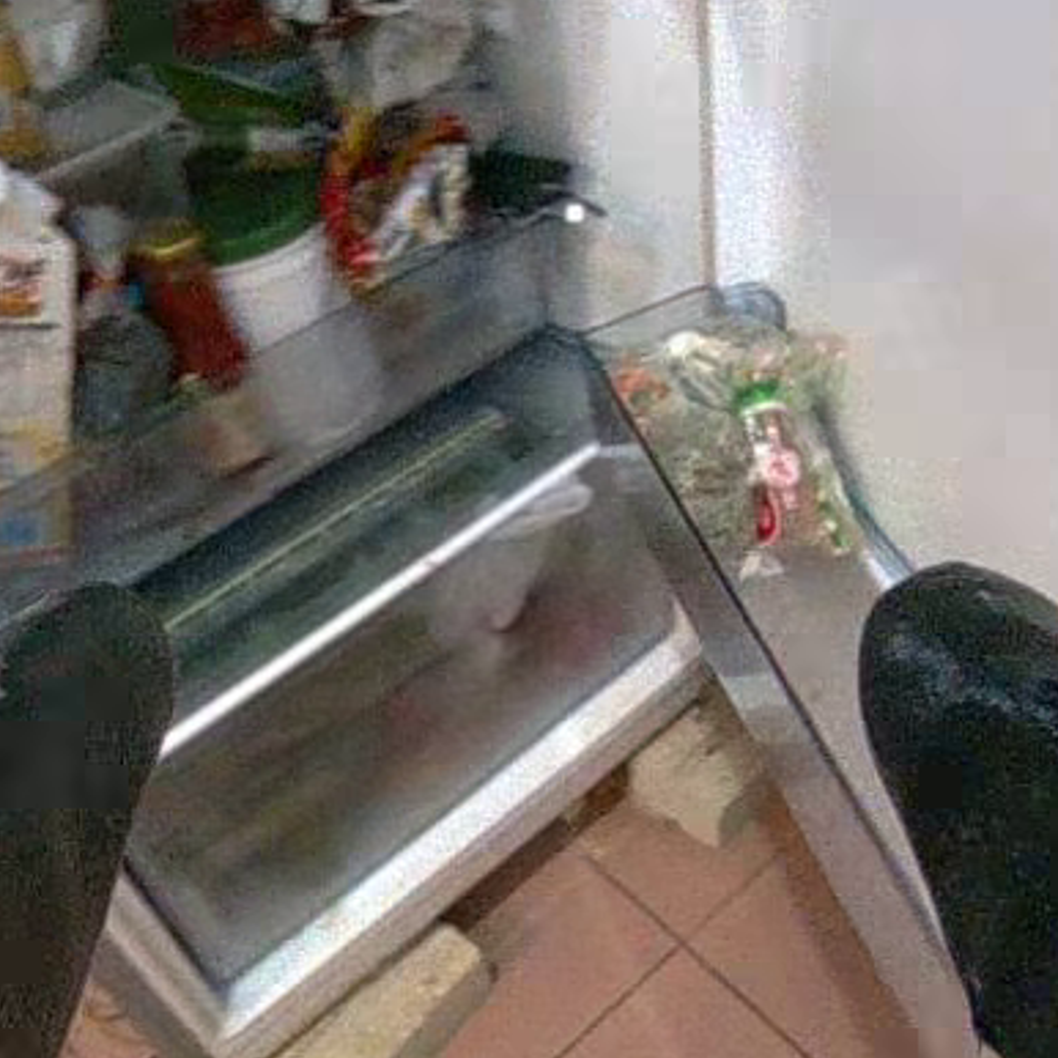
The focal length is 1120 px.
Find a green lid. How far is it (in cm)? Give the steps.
Position in the image: (250, 217)
Edges: (199, 220), (316, 209)
Size in the image = √((316 − 199)² + (220 − 209)²) = 118 px
Physical size ≈ 7.0 cm
Distance = focal length × physical size / size in the image = 1120 × 7.0 / 118 = 66.4 cm
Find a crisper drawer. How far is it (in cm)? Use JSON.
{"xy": [346, 618], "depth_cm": 65.6}
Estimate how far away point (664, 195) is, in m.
0.66
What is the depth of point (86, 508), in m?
0.64
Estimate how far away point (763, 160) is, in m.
0.59
